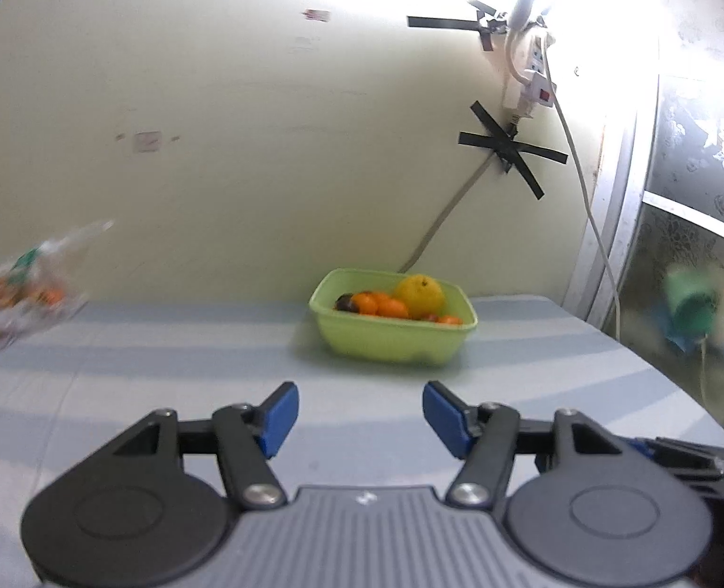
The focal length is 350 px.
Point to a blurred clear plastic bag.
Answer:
(22,294)

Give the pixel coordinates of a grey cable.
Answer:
[445, 215]

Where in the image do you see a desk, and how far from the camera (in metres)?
(168, 361), 0.312 metres

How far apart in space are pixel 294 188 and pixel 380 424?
0.996ft

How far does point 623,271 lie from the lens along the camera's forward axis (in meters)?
0.56

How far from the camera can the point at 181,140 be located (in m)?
0.36

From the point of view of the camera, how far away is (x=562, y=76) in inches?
17.79

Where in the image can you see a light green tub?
(396, 337)

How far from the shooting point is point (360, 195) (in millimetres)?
457

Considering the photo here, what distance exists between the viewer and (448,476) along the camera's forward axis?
0.731 feet

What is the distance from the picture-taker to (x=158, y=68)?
1.008 feet

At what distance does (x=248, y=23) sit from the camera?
31.8cm

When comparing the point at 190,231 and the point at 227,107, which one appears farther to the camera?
the point at 190,231

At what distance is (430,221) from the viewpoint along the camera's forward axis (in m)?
0.50

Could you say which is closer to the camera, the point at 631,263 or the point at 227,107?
the point at 227,107

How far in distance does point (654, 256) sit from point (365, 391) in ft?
1.98

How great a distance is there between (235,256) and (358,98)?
0.26 metres

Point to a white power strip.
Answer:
(532, 78)

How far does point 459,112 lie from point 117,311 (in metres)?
0.55

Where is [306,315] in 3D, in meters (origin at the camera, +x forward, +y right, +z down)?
(0.450, -0.072, 0.028)

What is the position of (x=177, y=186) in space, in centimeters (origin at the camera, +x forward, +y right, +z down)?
(37.9, -22.8, -13.5)

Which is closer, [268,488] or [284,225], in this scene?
[268,488]
